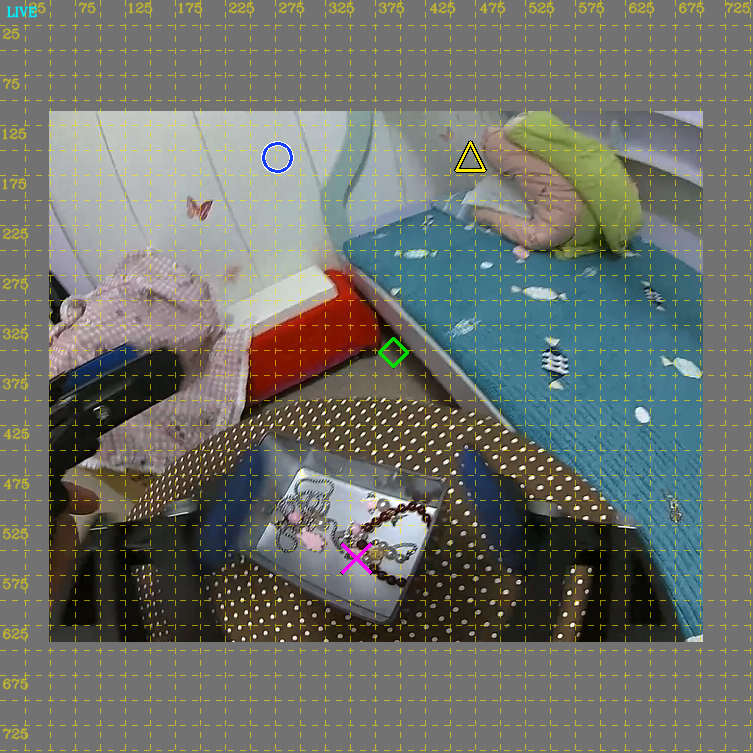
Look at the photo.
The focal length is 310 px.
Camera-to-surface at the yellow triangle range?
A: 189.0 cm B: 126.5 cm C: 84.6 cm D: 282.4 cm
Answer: B
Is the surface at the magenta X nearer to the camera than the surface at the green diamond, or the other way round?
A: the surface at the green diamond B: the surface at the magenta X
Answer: B
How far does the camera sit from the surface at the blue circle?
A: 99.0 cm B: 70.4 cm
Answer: A
